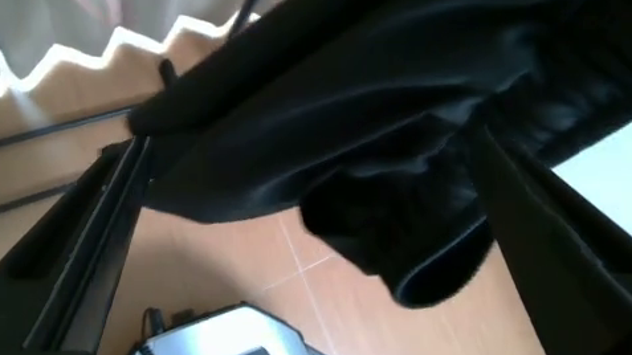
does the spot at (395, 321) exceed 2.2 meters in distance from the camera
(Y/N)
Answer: N
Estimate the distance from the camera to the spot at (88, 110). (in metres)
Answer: Maybe 1.17 meters.
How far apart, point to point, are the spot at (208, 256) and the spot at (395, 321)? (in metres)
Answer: Roughly 0.63 meters.
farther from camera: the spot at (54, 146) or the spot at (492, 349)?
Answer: The spot at (492, 349) lies farther out.
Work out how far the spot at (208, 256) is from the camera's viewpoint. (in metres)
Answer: Maybe 1.22 meters.
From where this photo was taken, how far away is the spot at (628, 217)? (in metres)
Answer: It's roughly 1.35 meters from the lens.
